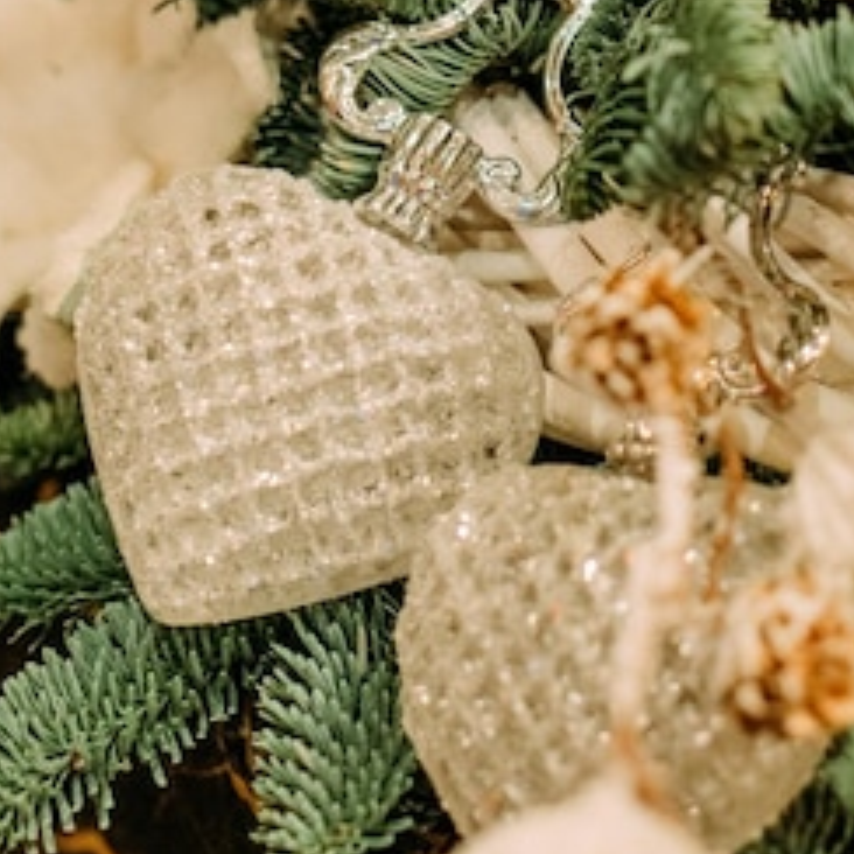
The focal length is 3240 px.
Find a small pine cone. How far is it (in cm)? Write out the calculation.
Location: (796, 659)
Edge pixels: (764, 582), (824, 733)
Apparent size = √((824 - 764)² + (733 - 582)²) = 162 px
Real size ≈ 2.6 cm
Distance from the camera = focal length × real size / apparent size = 3240 × 2.6 / 162 = 52.0 cm
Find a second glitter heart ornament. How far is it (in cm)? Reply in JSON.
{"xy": [316, 344], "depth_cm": 60.7}
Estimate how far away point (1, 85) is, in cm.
74.3
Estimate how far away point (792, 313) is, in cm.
60.0
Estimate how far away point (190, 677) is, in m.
0.625
